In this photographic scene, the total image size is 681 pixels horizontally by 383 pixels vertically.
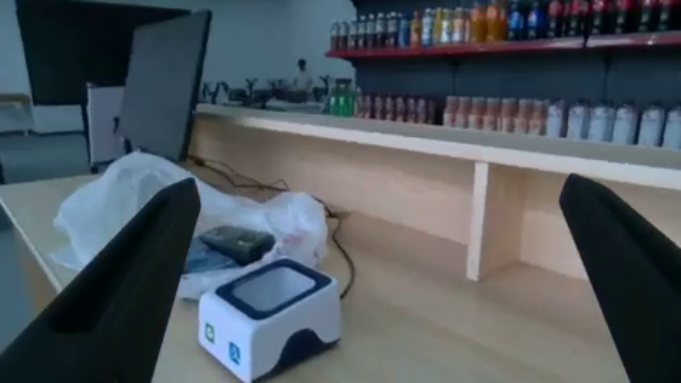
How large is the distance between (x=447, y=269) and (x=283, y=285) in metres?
0.27

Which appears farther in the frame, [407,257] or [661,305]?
[407,257]

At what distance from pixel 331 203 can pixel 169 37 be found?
0.58 metres

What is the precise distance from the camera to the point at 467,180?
0.70 metres

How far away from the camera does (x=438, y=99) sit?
2560mm

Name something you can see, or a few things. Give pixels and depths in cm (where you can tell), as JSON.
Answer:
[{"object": "dark bottle", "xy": [233, 245], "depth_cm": 65.9}, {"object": "desk", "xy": [465, 369], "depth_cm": 42.4}, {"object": "shopping bag", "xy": [129, 206]}, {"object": "white scanner", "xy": [268, 319], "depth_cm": 40.6}]

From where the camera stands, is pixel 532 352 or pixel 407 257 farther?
pixel 407 257

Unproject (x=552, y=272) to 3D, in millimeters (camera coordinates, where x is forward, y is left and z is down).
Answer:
(620, -288, 110)

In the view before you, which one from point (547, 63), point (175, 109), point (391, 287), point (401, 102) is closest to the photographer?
point (391, 287)

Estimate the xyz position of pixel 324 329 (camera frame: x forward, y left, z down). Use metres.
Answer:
(0.451, 0.015, 0.135)

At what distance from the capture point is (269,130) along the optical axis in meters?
1.11

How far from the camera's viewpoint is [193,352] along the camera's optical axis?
1.512ft

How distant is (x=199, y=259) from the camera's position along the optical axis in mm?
625

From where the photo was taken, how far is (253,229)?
2.373ft

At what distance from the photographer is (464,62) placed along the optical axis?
243.2 centimetres

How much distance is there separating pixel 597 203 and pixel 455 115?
2281 mm

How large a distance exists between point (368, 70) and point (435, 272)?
2.47 m

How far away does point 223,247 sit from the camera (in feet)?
2.15
